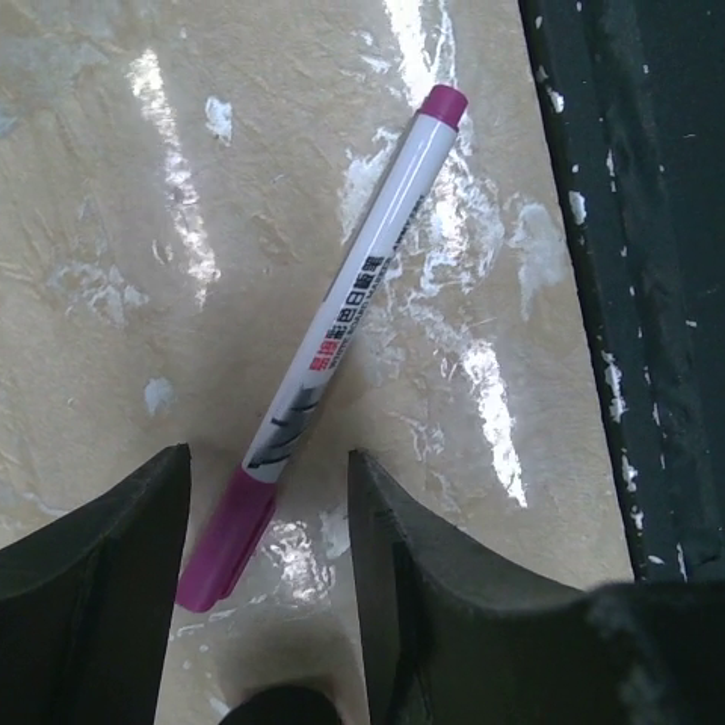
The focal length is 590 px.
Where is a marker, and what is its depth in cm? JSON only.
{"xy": [242, 514], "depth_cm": 14.9}
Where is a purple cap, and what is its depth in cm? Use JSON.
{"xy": [444, 104], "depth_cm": 13.1}
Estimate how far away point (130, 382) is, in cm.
15.3
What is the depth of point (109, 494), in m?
0.11
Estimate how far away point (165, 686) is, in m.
0.17
